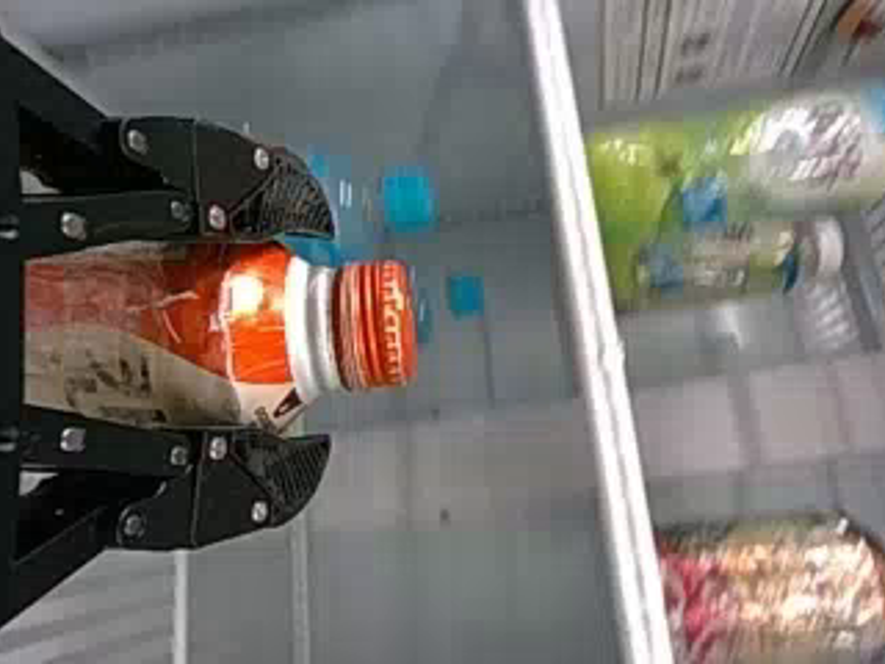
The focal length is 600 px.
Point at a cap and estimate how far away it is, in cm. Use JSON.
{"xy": [380, 325], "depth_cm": 16.0}
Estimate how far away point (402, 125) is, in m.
0.450
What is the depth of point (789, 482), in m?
0.527
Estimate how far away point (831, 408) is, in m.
0.526
